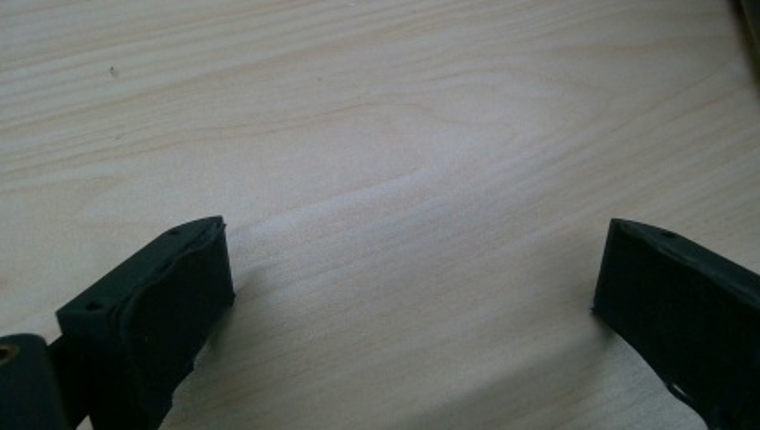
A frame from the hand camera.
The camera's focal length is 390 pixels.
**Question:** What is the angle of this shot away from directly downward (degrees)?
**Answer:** 25

